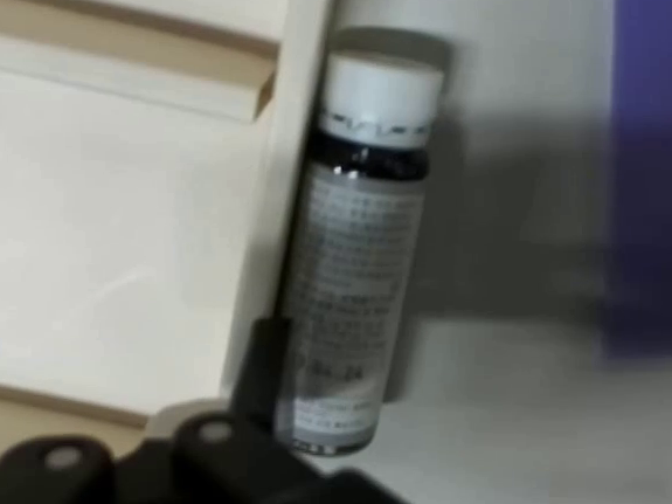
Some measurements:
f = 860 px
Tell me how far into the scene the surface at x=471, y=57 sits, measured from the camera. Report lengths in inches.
6.5 in
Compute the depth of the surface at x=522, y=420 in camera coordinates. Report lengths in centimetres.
18.9 cm
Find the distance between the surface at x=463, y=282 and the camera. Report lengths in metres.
0.180 m
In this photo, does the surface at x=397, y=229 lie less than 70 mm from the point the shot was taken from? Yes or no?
no
